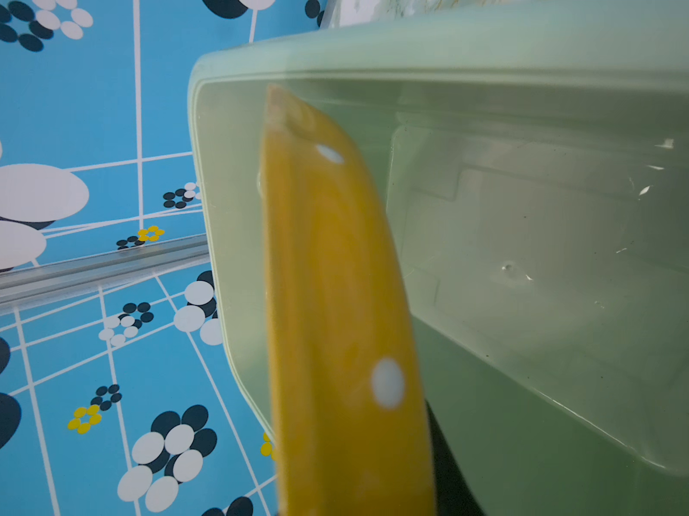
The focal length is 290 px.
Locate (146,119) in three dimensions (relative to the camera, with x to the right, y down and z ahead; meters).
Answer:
(-0.244, -0.161, 0.377)

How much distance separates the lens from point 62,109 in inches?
13.00

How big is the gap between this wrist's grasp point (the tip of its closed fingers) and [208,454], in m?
0.466

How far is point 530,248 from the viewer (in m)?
0.227

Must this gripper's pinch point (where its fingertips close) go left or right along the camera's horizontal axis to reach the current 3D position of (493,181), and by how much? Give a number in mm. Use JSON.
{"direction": "right", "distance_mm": 118}

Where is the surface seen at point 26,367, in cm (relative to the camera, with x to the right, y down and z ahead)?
(-41.4, 13.4, 41.8)

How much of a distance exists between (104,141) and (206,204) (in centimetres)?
28.2

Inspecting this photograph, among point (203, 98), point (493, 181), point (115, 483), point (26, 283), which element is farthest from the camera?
point (26, 283)

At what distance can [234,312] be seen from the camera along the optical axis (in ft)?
0.737

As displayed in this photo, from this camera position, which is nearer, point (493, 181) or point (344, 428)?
point (344, 428)

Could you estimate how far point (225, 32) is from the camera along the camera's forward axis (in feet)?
1.133

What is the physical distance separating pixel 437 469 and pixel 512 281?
0.229 meters

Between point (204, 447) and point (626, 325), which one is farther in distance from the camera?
point (204, 447)

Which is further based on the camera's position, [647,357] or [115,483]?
[115,483]

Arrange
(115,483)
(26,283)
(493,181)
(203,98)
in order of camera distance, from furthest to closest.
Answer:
(26,283) → (115,483) → (493,181) → (203,98)

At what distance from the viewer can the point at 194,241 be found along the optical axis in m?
0.591

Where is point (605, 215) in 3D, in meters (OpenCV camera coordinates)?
(0.180, -0.027, 0.184)

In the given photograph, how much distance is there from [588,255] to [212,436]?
0.526 metres

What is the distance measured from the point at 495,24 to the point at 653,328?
0.235 metres

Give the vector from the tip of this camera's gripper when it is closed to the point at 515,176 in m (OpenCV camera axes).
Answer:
(0.129, -0.110, 0.124)

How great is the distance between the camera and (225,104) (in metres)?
0.181

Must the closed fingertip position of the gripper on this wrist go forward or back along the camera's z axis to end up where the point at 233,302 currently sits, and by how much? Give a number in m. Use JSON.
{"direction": "forward", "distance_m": 0.127}

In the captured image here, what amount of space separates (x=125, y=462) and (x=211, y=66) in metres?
0.481

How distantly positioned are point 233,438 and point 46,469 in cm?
20.4

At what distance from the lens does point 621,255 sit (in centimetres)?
18.3

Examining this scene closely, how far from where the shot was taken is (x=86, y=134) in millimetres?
360

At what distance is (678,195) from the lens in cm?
15.6
